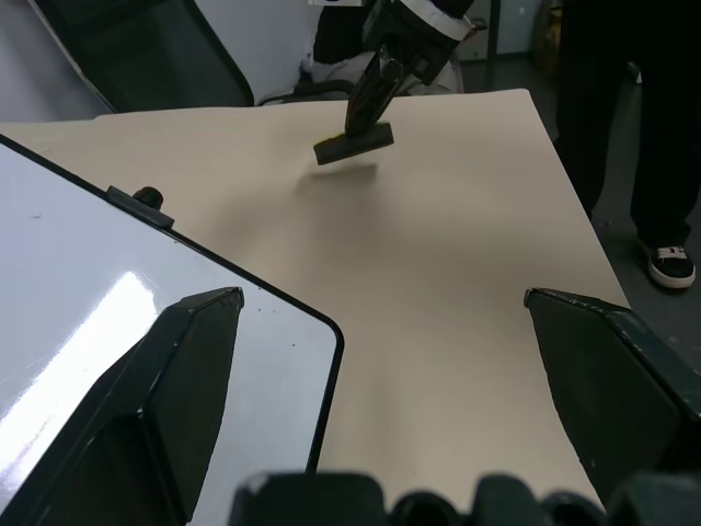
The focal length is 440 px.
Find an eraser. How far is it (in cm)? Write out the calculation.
Position in the image: (353, 144)
Edge pixels: (316, 154), (391, 131)
Apparent size = √((391 - 316)² + (154 - 131)²) = 78 px
Physical size ≈ 7.2 cm
Depth = focal length · physical size / apparent size = 440 · 7.2 / 78 = 40.6 cm
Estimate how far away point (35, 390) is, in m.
0.152
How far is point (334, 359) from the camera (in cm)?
23.3
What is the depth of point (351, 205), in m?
0.366
